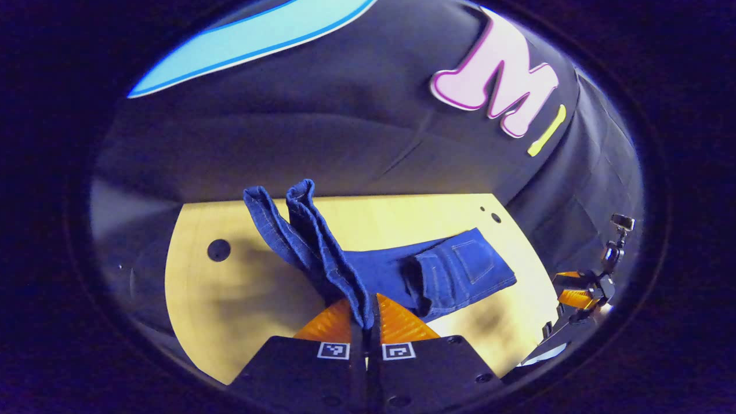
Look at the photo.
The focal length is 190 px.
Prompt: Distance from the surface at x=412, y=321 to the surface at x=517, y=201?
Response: The distance is about 42.7 inches.

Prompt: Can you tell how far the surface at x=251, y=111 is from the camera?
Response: Looks like 5.5 inches.

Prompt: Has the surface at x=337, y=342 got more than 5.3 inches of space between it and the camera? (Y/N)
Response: N.

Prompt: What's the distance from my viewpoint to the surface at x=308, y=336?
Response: 2.7 inches.

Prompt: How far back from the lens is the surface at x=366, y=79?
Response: Roughly 5.7 inches.

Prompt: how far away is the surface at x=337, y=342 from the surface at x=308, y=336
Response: About 0.6 inches.

